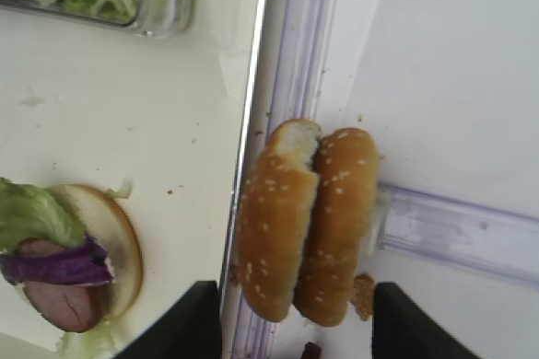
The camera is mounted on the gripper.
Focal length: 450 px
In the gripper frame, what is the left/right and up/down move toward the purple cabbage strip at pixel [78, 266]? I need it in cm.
Left 11.2 cm, down 4.7 cm
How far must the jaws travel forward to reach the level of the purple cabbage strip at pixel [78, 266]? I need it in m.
About 0.106 m
